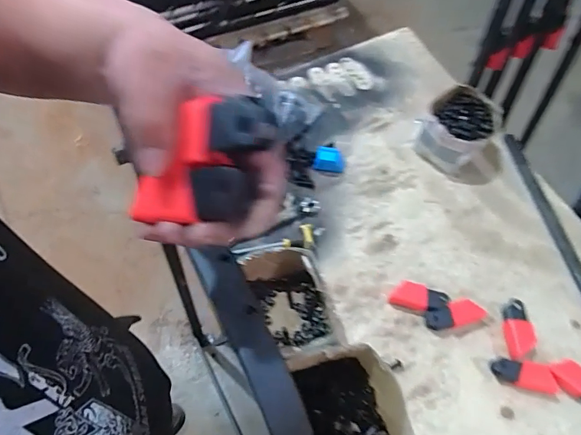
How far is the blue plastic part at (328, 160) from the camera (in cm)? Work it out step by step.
Endpoints: (312, 162), (345, 161)
True span ≈ 5.9 cm
Apparent span = √((345 - 312)² + (162 - 161)²) = 33 px
Focal length ≈ 440 px
Distance = focal length · true span / apparent span = 440 · 5.9 / 33 = 78.7 cm
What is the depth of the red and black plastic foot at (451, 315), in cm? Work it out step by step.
Endpoints: (425, 323), (485, 309)
True span ≈ 9.3 cm
Apparent span = √((485 - 425)² + (323 - 309)²) = 62 px
Distance = focal length · true span / apparent span = 440 · 9.3 / 62 = 66.0 cm
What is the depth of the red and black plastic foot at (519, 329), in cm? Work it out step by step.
Endpoints: (510, 300), (526, 358)
True span ≈ 9.0 cm
Apparent span = √((526 - 510)² + (358 - 300)²) = 60 px
Distance = focal length · true span / apparent span = 440 · 9.0 / 60 = 66.0 cm
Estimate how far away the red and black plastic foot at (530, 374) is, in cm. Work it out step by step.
Endpoints: (489, 367), (559, 386)
True span ≈ 10.3 cm
Apparent span = √((559 - 489)² + (386 - 367)²) = 73 px
Distance = focal length · true span / apparent span = 440 · 10.3 / 73 = 62.1 cm
